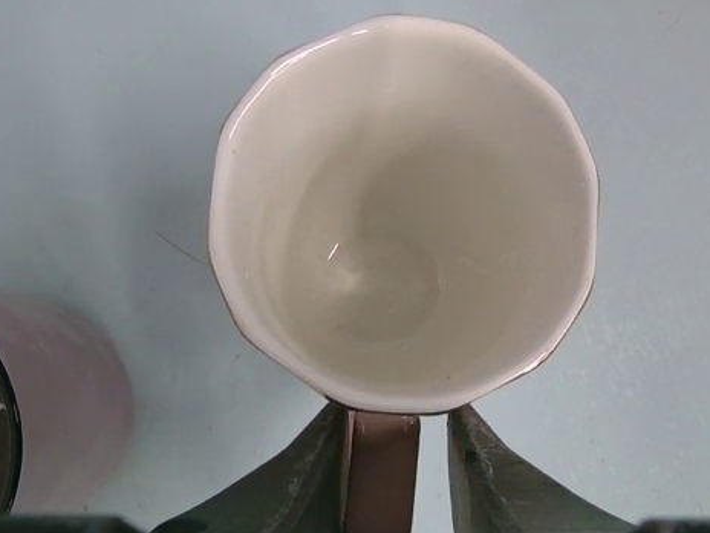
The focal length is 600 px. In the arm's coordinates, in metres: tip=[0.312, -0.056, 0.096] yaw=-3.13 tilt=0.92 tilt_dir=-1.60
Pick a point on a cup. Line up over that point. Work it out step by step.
Cup: at (406, 190)
Spot straight below the gripper: (398, 415)
Error right in the image ≈ 0.004 m
Error up in the image ≈ 0.065 m
Image right, in the arm's axes = (cos(yaw), sin(yaw)) = (cos(-3.13), sin(-3.13)) = (-1.000, -0.012)
Image up, in the arm's axes = (-sin(yaw), cos(yaw)) = (0.012, -1.000)
Move = error right × image right + error up × image up = 0.004 × (-1.000, -0.012) + 0.065 × (0.012, -1.000) = (-0.003, -0.065) m
Goal = tip + move = (0.312, -0.056) + (-0.003, -0.065) = (0.309, -0.121) m
Distance to move = √((-0.003)² + (-0.065)²) = 0.065 m
Lined up before moving (within 0.02 m)? 0.065 ≥ 0.02, so no
